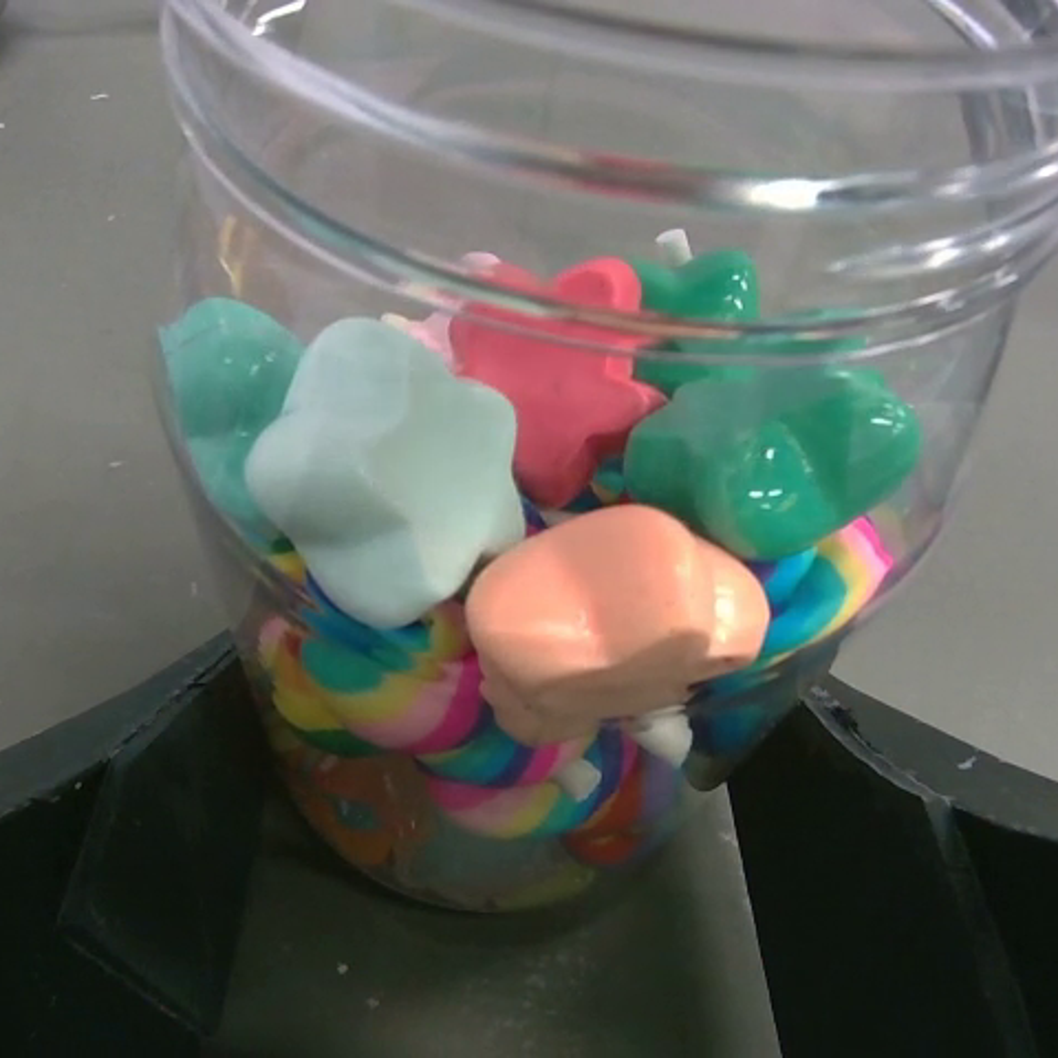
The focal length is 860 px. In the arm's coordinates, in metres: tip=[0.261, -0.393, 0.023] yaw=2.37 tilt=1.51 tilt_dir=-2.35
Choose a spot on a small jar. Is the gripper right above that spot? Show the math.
Small jar: pixel (534, 428)
Spot straight below the gripper: (490, 670)
Offset right in the image ~ -0.002 m
Offset up in the image ~ -0.026 m, after correcting for the viewing angle (in raw pixels, the point is above the landing spot)
Image right, in the arm's axes = (cos(yaw), sin(yaw)) = (cos(2.37), sin(2.37)) = (-0.717, 0.697)
Image up, in the arm's axes = (-sin(yaw), cos(yaw)) = (-0.697, -0.717)
Move = offset right * image right + offset up * image up = -0.002 * (-0.717, 0.697) + (-0.026) * (-0.697, -0.717) = (0.020, 0.017) m
Target = tip + move = (0.261, -0.393) + (0.020, 0.017) = (0.281, -0.376) m
Distance to move = sqrt(0.020**2 + 0.017**2) = 0.026 m
Lined up (within 0.02 m)? 0.026 >= 0.02, so no
